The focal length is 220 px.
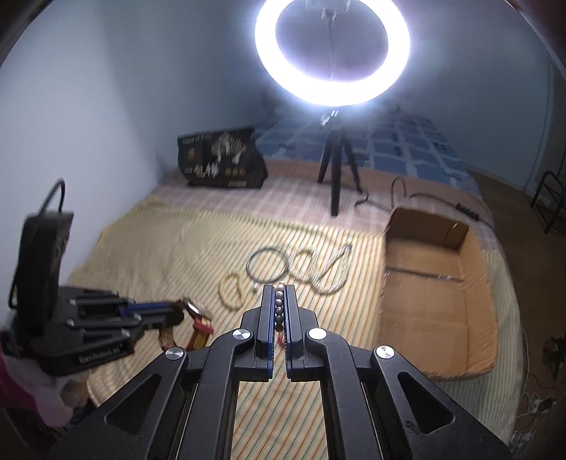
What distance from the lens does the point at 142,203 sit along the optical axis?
0.525 metres

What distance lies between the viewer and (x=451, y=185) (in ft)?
1.604

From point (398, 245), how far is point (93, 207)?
710 millimetres

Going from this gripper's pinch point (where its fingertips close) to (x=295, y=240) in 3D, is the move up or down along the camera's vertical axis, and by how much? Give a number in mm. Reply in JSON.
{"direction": "up", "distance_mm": 28}

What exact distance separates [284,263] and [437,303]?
0.834ft

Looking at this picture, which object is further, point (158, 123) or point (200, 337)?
point (158, 123)

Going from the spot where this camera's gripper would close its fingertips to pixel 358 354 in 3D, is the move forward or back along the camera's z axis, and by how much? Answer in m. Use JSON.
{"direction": "back", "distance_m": 0.061}

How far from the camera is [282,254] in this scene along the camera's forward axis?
0.366 m

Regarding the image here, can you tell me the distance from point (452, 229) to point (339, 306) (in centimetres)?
24.8

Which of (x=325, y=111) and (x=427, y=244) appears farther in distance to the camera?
(x=325, y=111)

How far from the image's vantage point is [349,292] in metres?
0.297

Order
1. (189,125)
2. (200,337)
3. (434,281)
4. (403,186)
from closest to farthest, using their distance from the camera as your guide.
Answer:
(200,337) < (434,281) < (403,186) < (189,125)

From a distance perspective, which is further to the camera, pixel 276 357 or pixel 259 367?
pixel 276 357

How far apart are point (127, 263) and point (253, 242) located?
0.934ft

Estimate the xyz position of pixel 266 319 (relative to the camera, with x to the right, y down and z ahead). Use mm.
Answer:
(-5, 36, 88)

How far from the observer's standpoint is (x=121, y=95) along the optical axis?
390mm

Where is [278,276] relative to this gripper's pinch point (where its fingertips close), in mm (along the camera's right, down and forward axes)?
(-2, 28, 203)

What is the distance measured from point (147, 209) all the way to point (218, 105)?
54.9 cm

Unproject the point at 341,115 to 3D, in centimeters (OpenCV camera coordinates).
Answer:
(11.7, -22.4, 35.1)

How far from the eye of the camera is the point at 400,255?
0.323 metres

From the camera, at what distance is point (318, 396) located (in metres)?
0.200

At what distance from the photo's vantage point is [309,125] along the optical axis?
2.997 feet

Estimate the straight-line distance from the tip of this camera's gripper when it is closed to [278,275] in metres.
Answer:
0.208

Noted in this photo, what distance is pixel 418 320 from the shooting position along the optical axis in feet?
0.782

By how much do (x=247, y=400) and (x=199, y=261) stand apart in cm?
24.9

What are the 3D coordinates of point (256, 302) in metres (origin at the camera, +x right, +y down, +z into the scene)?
(-0.031, 0.098, 0.305)

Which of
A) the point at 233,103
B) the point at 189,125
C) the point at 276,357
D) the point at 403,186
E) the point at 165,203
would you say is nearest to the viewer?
the point at 276,357
